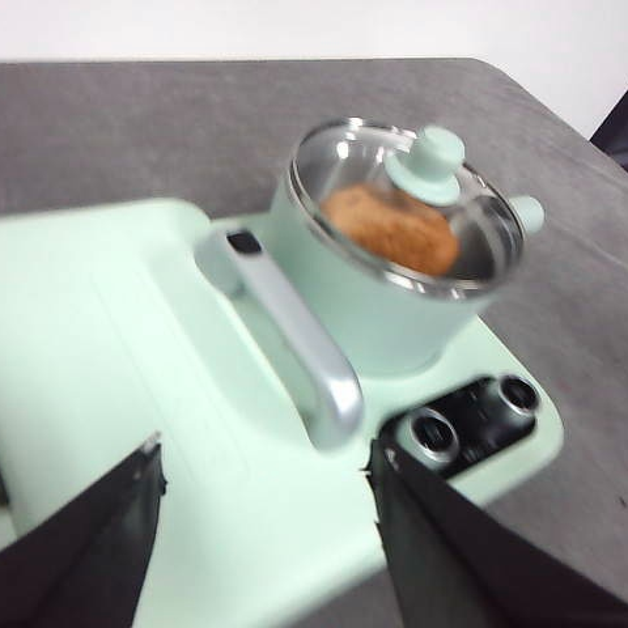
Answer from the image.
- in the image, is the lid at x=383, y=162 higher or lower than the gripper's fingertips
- Higher
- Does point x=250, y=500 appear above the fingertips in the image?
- No
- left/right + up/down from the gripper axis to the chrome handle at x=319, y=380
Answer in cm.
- Right: 2.5 cm; down: 5.7 cm
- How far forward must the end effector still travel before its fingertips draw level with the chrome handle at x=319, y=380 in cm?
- 14.1 cm
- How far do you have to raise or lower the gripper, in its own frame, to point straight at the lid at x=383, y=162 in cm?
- Up: 3.2 cm
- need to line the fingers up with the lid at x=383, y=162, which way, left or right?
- Right
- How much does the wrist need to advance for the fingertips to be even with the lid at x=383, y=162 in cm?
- 25.4 cm
